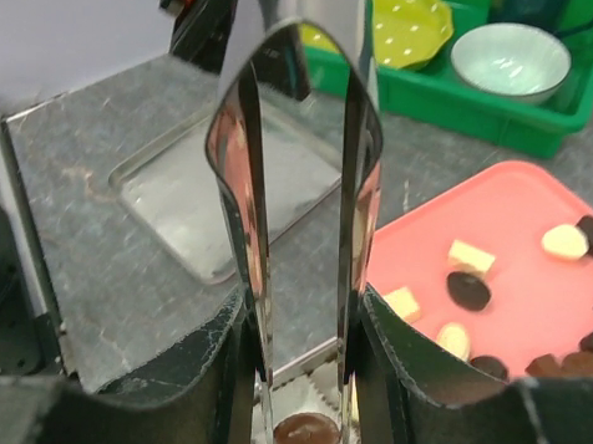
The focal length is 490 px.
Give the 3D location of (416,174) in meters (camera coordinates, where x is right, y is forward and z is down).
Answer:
(0.117, 0.470, -0.046)

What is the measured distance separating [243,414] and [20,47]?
0.671 meters

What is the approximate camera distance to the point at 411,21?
59.7 cm

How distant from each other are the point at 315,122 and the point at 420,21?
0.667ft

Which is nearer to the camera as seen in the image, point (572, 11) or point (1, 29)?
point (572, 11)

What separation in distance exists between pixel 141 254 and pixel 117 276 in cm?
2.9

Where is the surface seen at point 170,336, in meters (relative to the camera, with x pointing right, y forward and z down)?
(-0.103, 0.402, 0.094)

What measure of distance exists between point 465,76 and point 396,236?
16.9 cm

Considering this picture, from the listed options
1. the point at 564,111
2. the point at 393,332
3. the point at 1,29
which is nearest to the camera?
the point at 393,332

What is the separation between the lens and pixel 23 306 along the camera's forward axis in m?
0.423

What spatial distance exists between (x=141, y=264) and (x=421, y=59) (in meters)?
0.361

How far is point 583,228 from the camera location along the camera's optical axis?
39.3 cm

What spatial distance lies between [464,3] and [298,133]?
0.297m

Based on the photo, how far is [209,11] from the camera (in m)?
0.231

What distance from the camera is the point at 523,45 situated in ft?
1.604

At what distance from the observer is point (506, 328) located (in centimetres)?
36.9

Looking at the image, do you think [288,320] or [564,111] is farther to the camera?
[564,111]

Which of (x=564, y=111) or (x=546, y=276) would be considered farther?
(x=564, y=111)

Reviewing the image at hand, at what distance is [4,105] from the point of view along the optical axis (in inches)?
24.92

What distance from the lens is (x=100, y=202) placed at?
19.52 inches

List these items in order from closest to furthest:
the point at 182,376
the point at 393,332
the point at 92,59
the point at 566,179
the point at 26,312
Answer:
the point at 182,376 → the point at 393,332 → the point at 26,312 → the point at 566,179 → the point at 92,59

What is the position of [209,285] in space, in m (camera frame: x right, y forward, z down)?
(-0.075, 0.426, 0.055)

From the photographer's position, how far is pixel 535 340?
1.186ft
